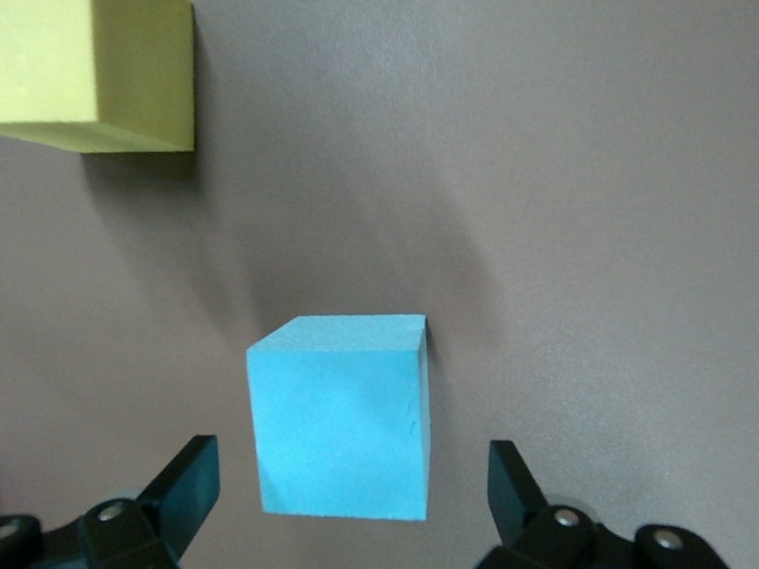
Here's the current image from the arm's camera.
- For the yellow cube near (96, 71), what's the left/right correction for the gripper? A rough figure will do.
- 8 centimetres to the left
- Break down the path from the hand to the light blue block near (338, 382) into its three gripper-frame parts. A rough figure will do.
- 0 centimetres to the left, 3 centimetres up, 1 centimetre back
- quick one: wrist camera frame, up or down for the fingers to point at the yellow cube near (96, 71)
- up
